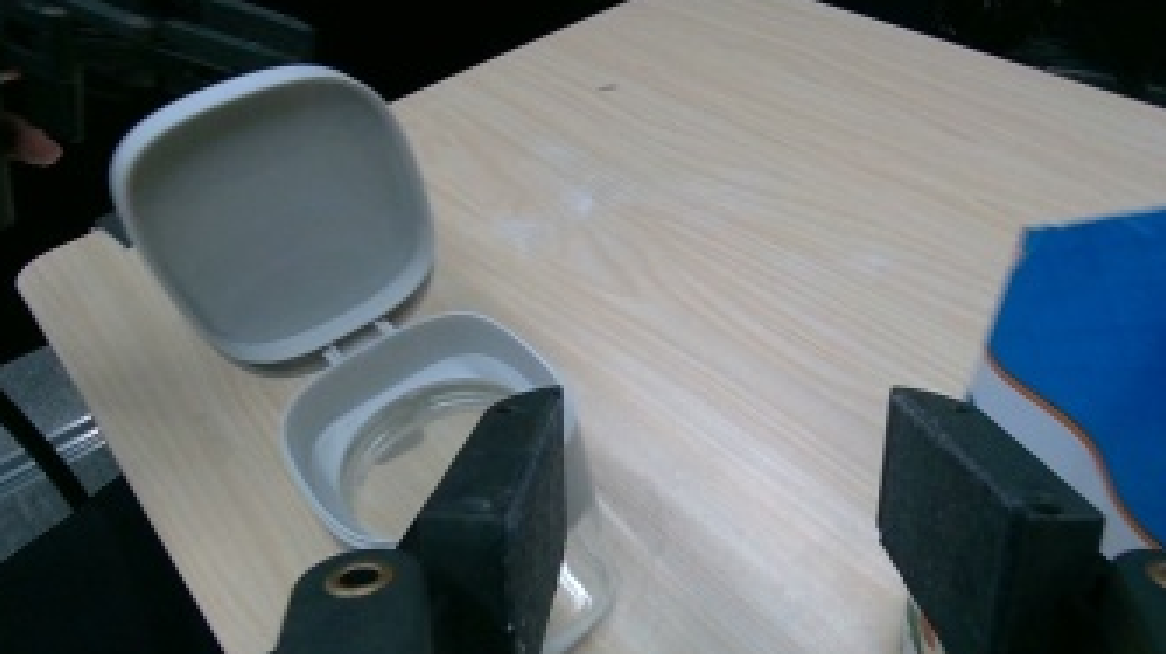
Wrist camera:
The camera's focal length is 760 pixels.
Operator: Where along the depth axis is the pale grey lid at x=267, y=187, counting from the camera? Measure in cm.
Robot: Roughly 20.3cm.
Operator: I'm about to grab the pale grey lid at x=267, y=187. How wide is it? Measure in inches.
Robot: Roughly 2.9in.
